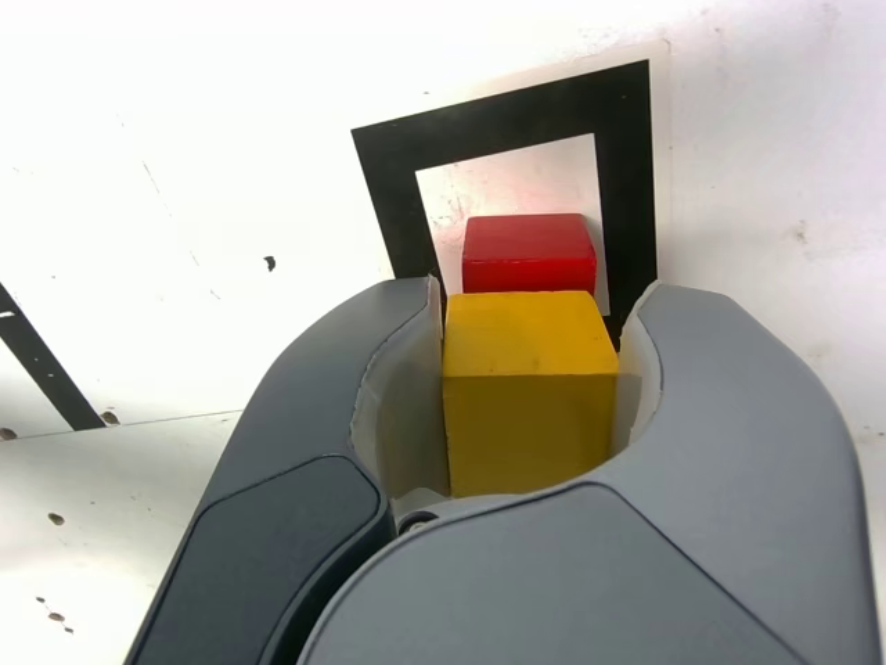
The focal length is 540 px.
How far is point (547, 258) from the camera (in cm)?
15.9
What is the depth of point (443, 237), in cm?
20.1
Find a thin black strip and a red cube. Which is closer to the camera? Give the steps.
Thin black strip: at (39, 353), depth: about 25.0 cm
Red cube: at (528, 254), depth: about 16.3 cm
Compare the depths: 16.3 < 25.0
Closer to the camera: red cube
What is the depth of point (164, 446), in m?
0.28
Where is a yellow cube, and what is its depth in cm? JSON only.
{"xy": [526, 387], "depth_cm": 11.8}
